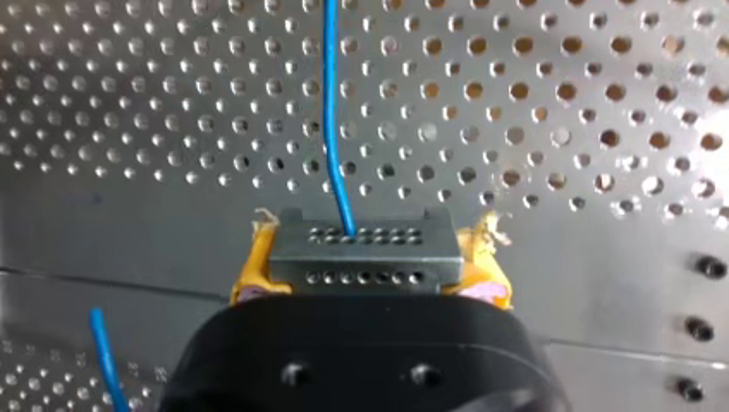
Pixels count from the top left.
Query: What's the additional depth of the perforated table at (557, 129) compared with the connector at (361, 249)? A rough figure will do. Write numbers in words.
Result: Twelve centimetres.
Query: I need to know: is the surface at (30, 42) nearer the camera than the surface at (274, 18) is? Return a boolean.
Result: False
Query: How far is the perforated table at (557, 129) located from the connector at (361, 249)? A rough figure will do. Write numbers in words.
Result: Fifteen centimetres.
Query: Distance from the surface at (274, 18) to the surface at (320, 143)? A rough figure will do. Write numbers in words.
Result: Seven centimetres.
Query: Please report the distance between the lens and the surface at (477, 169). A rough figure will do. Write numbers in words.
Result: Twenty-five centimetres.
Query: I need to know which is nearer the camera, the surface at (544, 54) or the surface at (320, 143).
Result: The surface at (544, 54).
